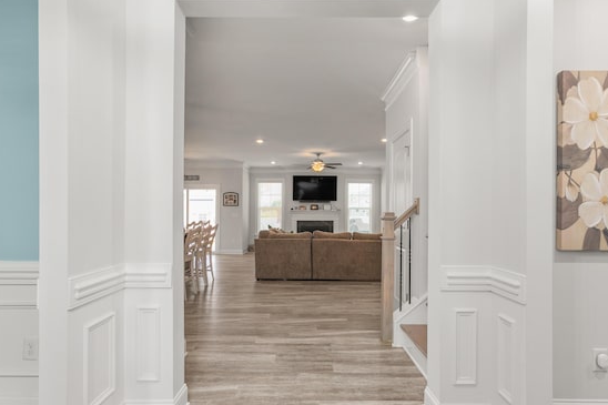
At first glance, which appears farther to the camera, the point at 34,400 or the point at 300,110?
the point at 300,110

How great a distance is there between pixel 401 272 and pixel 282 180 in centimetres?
929

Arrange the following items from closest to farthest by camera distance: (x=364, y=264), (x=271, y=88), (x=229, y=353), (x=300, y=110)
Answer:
(x=229, y=353) → (x=271, y=88) → (x=300, y=110) → (x=364, y=264)

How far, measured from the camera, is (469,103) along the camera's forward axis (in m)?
2.40

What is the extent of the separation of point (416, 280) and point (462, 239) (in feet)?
6.25

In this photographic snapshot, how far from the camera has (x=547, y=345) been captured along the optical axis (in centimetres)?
198

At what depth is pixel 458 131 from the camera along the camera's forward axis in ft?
7.85

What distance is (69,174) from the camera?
71.6 inches

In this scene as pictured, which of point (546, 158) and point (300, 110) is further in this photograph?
point (300, 110)

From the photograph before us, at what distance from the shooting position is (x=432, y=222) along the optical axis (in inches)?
97.5

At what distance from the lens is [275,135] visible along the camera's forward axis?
27.5ft

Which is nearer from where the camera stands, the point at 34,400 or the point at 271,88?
the point at 34,400

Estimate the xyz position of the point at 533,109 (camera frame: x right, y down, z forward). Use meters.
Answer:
(1.10, -0.45, 2.01)

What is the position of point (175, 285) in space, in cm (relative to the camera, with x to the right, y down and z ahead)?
(-75, 49, 244)

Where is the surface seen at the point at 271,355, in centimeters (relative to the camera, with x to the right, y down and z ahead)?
(-28, 133, 357)

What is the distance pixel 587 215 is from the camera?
92.2 inches

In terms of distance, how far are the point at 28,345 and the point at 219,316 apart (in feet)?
8.60

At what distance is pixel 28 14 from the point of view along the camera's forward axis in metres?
2.53

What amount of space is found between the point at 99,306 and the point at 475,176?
7.04 feet

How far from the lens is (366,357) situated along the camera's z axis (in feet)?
11.6

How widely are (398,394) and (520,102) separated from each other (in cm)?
198

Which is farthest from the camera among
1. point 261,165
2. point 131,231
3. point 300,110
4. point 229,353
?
point 261,165

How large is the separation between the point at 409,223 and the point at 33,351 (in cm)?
334
